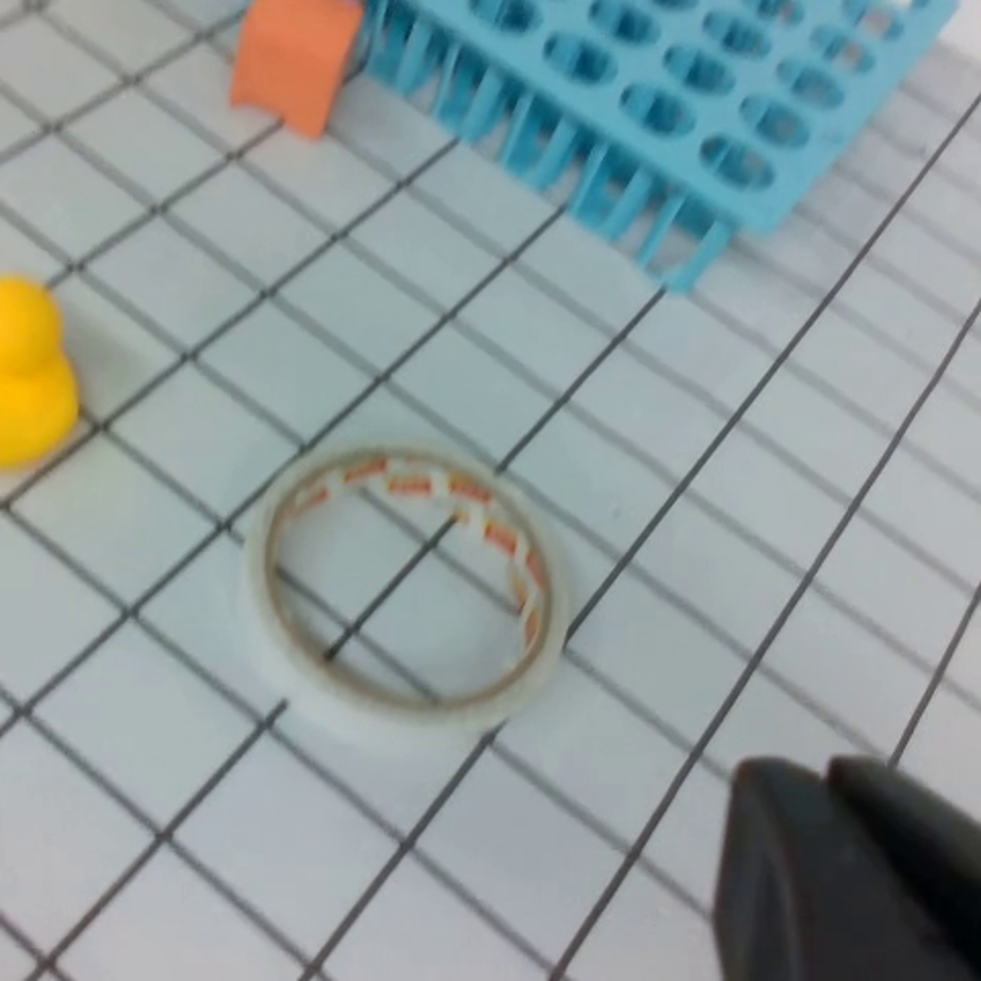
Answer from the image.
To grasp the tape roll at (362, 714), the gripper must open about 9.3 centimetres.
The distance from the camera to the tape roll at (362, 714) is 31.8 centimetres.
